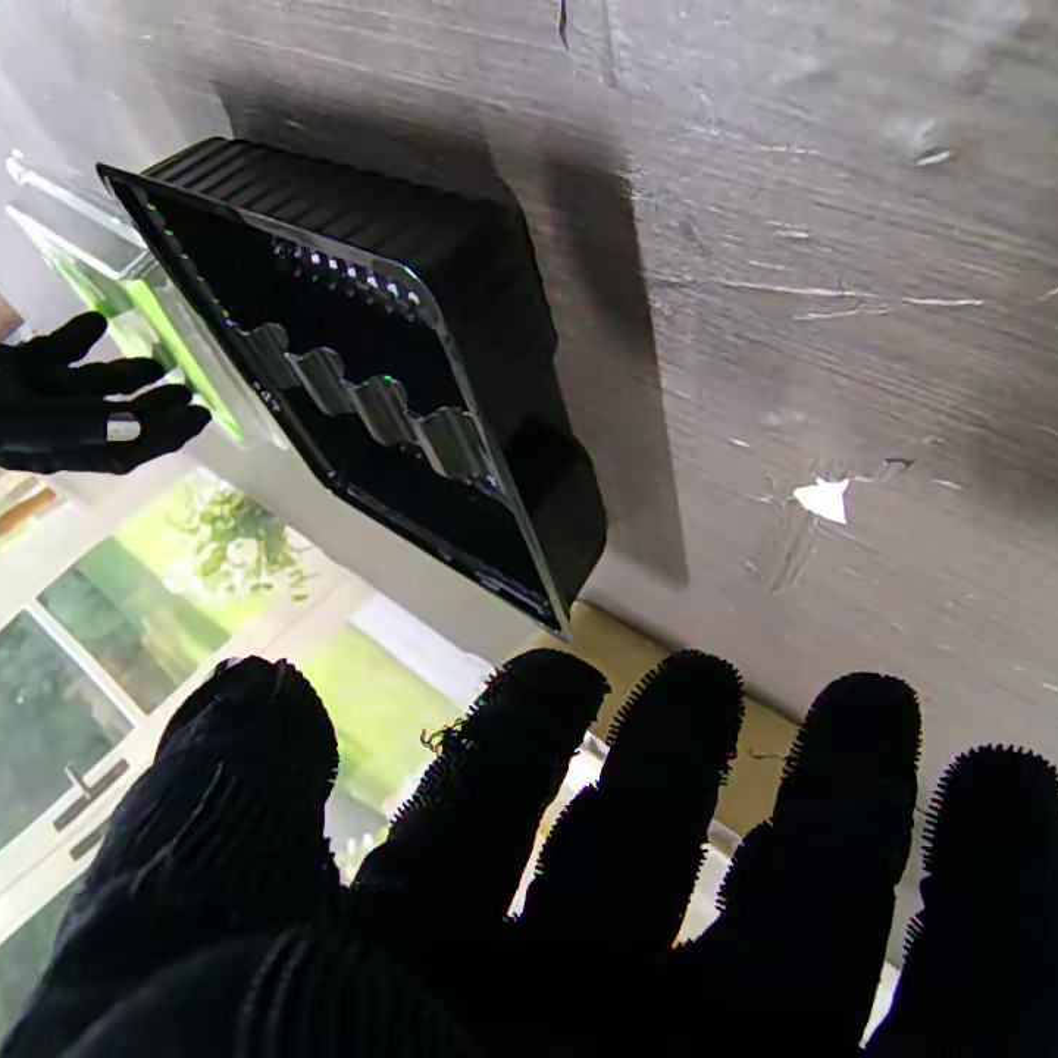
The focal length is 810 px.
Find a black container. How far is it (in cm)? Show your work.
Position in the image: (415, 428)
Edge pixels: (271, 148), (589, 573)
Size in the image = √((589 − 271)² + (573 − 148)²) = 531 px
Real size ≈ 15.5 cm
Depth = focal length × real size / size in the image = 810 × 15.5 / 531 = 23.6 cm
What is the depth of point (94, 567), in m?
0.798
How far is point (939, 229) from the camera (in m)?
0.119
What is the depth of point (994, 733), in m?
0.213
